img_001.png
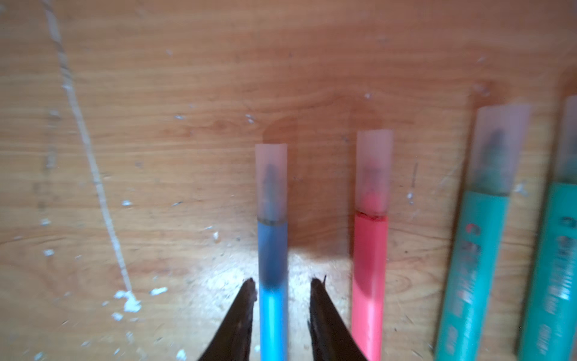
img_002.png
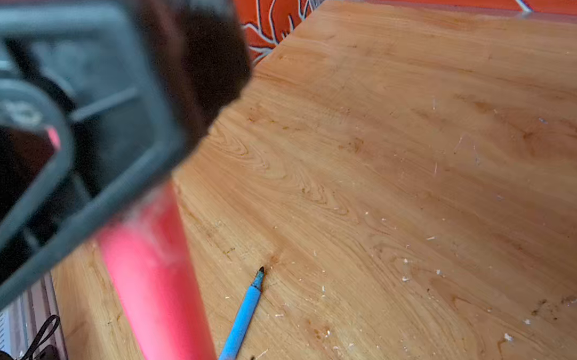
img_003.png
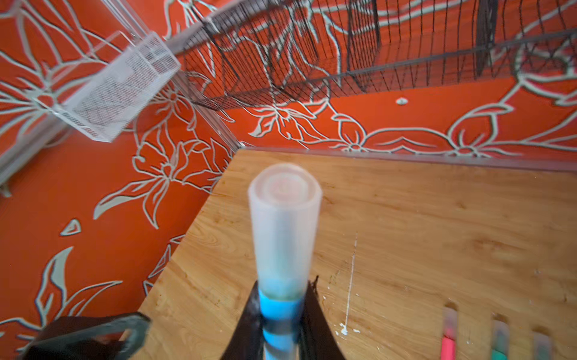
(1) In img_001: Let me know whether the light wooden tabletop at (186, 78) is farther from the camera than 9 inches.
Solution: No.
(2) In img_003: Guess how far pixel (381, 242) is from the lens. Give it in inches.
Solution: 16.0 inches.
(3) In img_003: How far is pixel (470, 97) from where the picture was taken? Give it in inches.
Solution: 13.9 inches.
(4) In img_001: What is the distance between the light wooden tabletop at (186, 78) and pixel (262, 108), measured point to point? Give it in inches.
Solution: 1.6 inches.
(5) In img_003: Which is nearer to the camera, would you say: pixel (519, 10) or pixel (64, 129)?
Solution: Pixel (519, 10).
